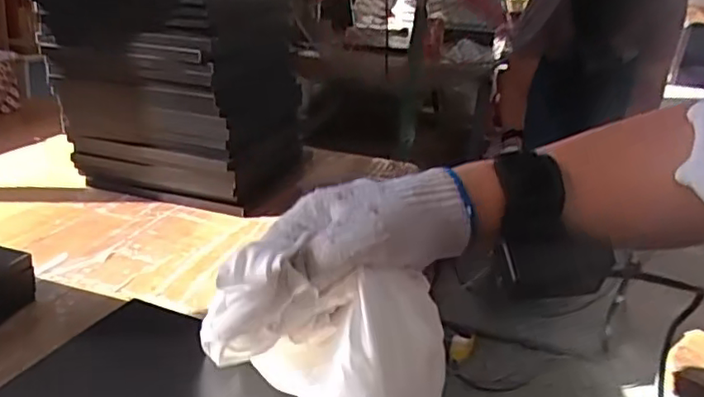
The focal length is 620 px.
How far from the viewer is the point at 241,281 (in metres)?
0.339

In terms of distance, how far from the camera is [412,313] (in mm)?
391

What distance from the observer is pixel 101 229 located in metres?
0.681

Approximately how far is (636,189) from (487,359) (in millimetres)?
1731

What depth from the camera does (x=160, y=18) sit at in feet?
2.270

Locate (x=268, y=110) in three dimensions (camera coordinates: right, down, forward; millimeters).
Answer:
(-121, -125, 889)

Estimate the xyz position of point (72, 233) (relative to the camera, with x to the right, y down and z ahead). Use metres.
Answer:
(-0.315, 0.039, 0.657)

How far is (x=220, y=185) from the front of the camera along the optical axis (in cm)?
75.1

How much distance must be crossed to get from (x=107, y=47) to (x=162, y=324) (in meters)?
0.391

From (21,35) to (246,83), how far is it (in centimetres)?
102.1

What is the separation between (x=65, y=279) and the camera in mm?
559

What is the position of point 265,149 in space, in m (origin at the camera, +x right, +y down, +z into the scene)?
(-0.120, -0.066, 0.841)

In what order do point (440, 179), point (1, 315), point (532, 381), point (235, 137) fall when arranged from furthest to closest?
point (532, 381) → point (235, 137) → point (1, 315) → point (440, 179)

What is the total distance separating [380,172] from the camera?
112.2cm

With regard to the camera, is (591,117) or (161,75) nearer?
(161,75)

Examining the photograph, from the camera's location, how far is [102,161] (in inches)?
31.05

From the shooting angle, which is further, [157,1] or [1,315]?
[157,1]

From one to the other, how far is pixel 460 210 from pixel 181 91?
1.498 feet

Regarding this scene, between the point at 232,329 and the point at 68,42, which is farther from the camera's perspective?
the point at 68,42

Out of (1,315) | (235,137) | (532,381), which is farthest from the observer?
(532,381)

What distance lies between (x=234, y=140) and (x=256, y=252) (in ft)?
1.402

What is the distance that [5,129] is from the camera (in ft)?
3.686

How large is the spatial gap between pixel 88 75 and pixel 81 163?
4.89 inches
